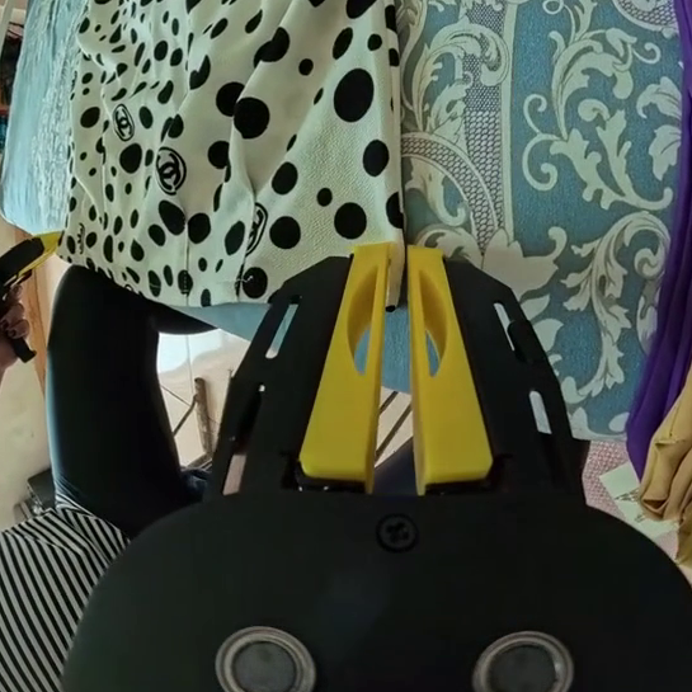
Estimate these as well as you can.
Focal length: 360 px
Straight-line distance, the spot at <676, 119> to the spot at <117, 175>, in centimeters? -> 50.7 centimeters
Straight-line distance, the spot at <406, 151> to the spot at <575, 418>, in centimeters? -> 19.8 centimeters
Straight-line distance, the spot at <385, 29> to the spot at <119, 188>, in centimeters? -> 33.8 centimeters
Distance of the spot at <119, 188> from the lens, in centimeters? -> 34.0 centimeters
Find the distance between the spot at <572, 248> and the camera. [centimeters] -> 16.3 centimeters
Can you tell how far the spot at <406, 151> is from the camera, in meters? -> 0.195 meters
